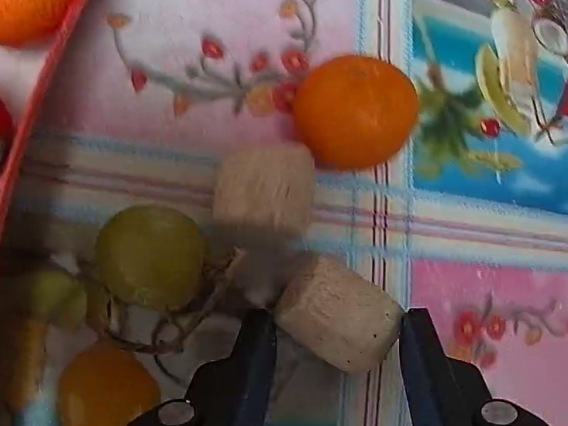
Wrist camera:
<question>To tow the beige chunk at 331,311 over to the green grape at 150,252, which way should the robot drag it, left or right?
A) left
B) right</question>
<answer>A</answer>
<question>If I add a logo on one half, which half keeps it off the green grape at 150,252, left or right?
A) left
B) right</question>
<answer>B</answer>
